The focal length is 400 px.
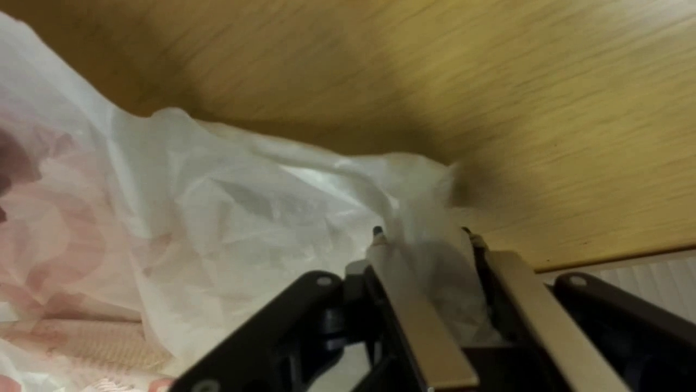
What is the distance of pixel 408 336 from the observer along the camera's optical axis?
8.6cm

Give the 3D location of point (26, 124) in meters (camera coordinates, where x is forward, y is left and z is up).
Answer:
(0.169, 0.137, 0.031)

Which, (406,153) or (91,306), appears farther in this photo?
(91,306)

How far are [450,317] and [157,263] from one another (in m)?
0.159

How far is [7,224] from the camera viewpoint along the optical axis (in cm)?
23.5

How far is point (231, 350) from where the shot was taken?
8.6 centimetres

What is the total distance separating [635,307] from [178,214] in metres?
0.179

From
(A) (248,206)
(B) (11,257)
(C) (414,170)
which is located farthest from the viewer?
(B) (11,257)

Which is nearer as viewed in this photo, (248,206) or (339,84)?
(339,84)

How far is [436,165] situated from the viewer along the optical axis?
156mm

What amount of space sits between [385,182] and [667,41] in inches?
3.67

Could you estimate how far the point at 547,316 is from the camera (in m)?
0.097

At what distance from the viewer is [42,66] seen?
0.446ft

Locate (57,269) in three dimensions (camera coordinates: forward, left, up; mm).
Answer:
(274, 200, -49)

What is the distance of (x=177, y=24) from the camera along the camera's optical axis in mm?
132

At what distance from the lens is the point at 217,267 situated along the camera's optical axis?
0.714ft

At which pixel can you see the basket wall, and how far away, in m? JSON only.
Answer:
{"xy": [668, 277], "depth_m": 0.170}

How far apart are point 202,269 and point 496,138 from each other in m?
0.165
